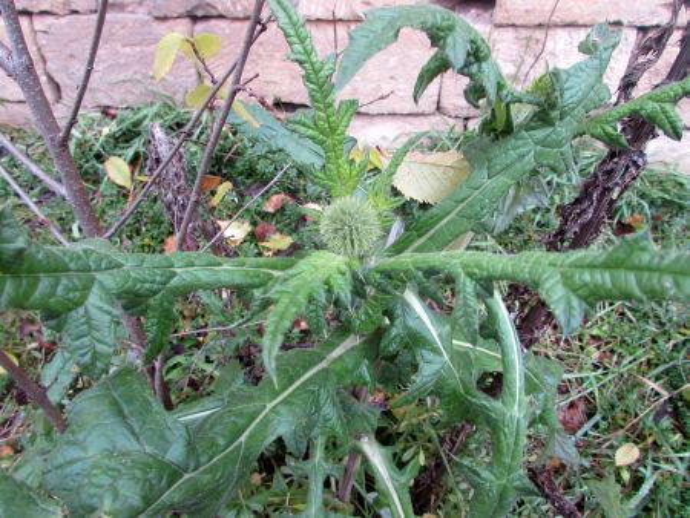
object width the yellow leaf @ (431, 175): 4.2 cm
camera-to-large green leaf @ (519, 150) distance: 68.8 cm
the green flower bud z-depth: 65.8 cm
the green flower bud width (real): 4.2 cm
Euclidean the green flower bud @ (350, 227)–the yellow leaf @ (431, 175): 16.4 cm
depth at the yellow leaf @ (431, 175): 79.8 cm
